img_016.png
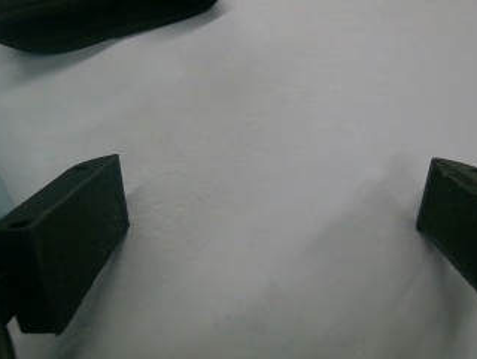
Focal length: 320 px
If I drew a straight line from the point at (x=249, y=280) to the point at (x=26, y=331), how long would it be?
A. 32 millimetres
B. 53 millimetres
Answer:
B
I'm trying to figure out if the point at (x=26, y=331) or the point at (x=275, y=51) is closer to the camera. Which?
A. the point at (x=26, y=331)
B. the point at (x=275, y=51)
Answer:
A
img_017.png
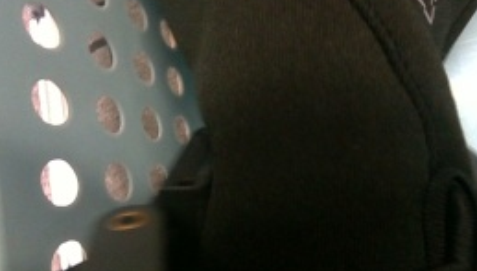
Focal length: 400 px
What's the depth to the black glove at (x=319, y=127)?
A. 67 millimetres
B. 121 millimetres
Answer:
A
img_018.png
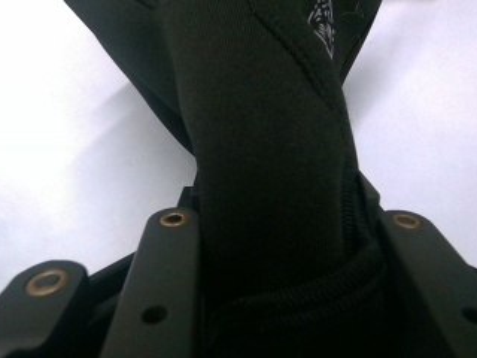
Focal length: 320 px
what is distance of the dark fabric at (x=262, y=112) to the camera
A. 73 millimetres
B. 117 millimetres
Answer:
A
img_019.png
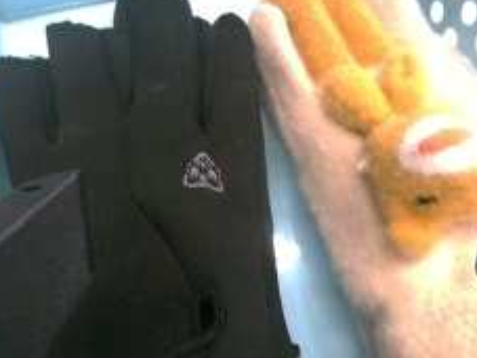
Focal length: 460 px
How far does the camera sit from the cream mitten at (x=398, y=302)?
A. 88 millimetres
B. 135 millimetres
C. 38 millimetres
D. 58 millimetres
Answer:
B
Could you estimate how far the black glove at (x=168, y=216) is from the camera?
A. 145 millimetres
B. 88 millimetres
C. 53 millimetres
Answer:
A
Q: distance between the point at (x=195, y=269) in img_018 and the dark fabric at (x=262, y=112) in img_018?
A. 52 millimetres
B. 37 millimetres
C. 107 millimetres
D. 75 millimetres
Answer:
B
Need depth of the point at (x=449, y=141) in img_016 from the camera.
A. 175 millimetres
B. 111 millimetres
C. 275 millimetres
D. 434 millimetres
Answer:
B
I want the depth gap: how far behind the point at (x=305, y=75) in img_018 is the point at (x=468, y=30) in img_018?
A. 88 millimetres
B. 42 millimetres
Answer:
A
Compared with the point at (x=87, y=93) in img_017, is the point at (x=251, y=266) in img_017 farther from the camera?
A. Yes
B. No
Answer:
B
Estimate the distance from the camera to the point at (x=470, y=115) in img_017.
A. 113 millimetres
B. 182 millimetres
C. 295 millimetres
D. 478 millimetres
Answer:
A
